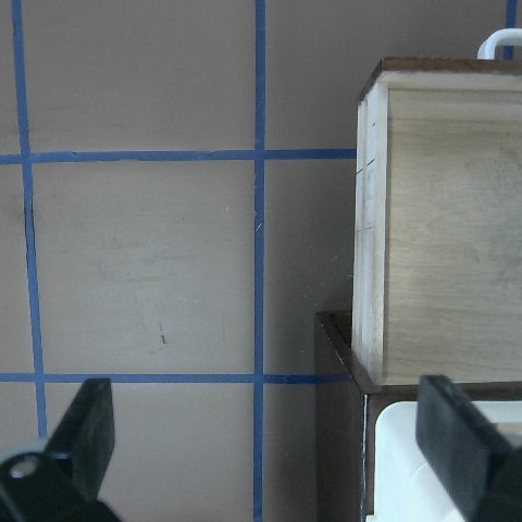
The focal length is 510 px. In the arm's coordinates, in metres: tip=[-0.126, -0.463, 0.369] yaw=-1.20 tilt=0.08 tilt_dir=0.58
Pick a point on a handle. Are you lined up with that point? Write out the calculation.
Handle: at (506, 37)
Where the gripper would land: (253, 250)
Error right in the picture: about 0.183 m
Error up in the picture: about 0.168 m
Picture right, in the arm's axes = (cos(yaw), sin(yaw)) = (cos(-1.20), sin(-1.20)) = (0.362, -0.932)
Picture up, in the arm's axes = (-sin(yaw), cos(yaw)) = (0.932, 0.362)
Move = error right * picture right + error up * picture up = 0.183 * (0.362, -0.932) + 0.168 * (0.932, 0.362) = (0.223, -0.110) m
New position = tip + move = (-0.126, -0.463) + (0.223, -0.110) = (0.097, -0.573) m
Length of the move = sqrt(0.223^2 + (-0.110)^2) = 0.249 m
Lined up (within 0.02 m)? 0.249 >= 0.02, so no
